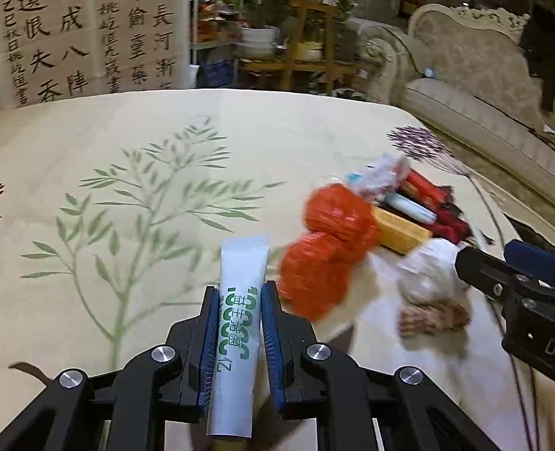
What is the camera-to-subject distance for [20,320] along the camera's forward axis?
4.91 inches

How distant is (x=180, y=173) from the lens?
0.250 metres

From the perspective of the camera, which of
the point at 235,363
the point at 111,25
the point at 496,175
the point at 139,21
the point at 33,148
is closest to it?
the point at 235,363

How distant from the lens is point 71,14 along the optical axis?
530 millimetres

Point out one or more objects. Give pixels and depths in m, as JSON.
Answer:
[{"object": "tabletop", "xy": [47, 165], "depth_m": 0.237}]

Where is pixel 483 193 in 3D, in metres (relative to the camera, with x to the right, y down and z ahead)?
(0.247, -0.035, 0.298)

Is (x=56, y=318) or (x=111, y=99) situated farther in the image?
(x=111, y=99)

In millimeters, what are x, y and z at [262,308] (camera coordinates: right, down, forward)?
(-5, 31, 109)

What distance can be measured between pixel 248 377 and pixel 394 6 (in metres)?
5.006

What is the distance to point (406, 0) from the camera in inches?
137.63

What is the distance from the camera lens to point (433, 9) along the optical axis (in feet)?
5.190

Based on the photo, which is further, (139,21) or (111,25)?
(139,21)

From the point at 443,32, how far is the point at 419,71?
548mm

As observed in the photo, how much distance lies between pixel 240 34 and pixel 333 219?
3.889 feet

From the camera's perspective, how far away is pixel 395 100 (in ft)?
4.848

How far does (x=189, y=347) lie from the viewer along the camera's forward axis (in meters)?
0.079

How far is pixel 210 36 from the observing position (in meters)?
1.165

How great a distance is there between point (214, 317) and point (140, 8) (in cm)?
98.9
